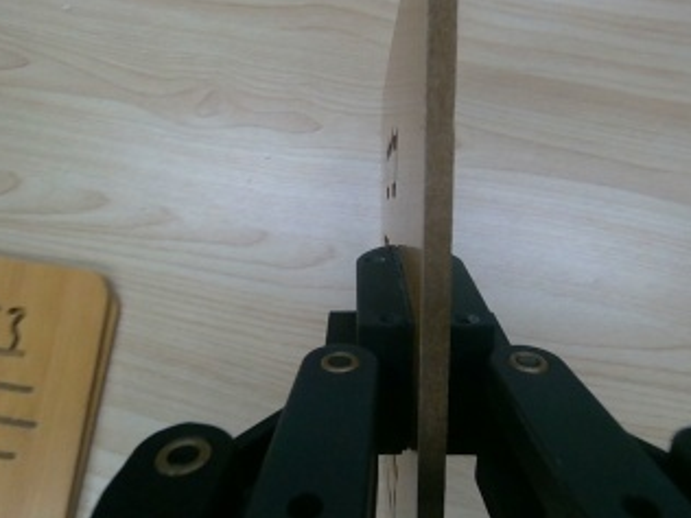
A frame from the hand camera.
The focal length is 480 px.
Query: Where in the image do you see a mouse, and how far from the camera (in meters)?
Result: Not in view
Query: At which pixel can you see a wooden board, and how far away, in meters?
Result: (427, 160), 0.066 m
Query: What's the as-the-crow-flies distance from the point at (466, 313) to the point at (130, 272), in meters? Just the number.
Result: 0.197
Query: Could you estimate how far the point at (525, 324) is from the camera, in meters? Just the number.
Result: 0.205
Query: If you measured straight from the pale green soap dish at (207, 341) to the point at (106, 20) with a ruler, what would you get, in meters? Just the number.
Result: Not in view
